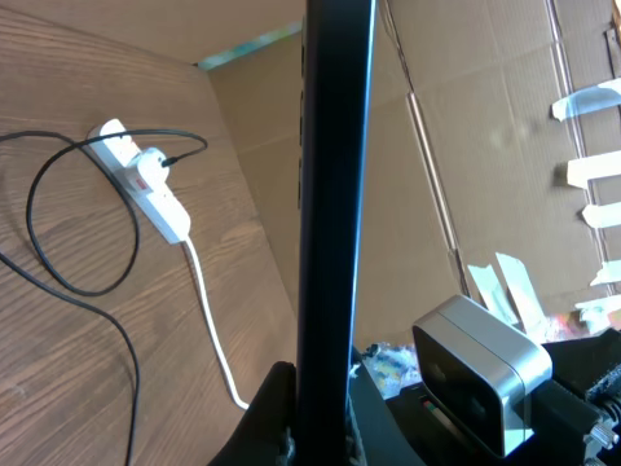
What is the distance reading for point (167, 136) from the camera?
0.76 metres

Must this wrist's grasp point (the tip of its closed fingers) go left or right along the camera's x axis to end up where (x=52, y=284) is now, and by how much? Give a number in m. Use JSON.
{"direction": "left", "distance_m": 0.275}

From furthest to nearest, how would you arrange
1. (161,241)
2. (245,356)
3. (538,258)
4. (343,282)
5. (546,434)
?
1. (538,258)
2. (245,356)
3. (161,241)
4. (546,434)
5. (343,282)

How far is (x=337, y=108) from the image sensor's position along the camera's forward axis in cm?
6.1

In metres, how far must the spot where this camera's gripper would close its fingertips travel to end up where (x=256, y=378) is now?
0.78

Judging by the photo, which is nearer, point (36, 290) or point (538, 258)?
point (36, 290)

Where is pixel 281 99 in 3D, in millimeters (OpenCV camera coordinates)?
(-71, -323, 1014)

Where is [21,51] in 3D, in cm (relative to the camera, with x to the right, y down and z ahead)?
(-34.5, -21.7, 49.0)

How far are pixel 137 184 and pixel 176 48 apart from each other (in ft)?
1.30

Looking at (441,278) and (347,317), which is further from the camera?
(441,278)

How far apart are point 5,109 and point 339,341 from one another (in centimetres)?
52.9

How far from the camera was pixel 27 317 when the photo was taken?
40.6 cm

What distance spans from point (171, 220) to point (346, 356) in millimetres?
619

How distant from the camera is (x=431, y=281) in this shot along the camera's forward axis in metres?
1.05

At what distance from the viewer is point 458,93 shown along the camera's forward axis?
3.105ft

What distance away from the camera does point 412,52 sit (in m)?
0.94

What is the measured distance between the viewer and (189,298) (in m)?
0.68

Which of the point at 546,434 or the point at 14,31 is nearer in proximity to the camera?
the point at 546,434

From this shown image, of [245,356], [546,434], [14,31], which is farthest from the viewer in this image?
[245,356]

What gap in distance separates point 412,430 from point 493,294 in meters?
0.94

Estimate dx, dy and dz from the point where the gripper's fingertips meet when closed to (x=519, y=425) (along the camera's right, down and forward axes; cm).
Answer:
(7.1, 2.9, 4.3)

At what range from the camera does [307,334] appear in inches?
2.76

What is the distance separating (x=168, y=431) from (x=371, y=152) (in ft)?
2.37

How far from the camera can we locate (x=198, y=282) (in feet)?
2.35

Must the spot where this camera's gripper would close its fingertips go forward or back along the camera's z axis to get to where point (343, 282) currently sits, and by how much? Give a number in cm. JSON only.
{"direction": "back", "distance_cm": 2.7}

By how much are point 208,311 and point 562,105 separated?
2.800 ft

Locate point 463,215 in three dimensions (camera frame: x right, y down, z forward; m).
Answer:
(0.363, -0.041, 1.004)
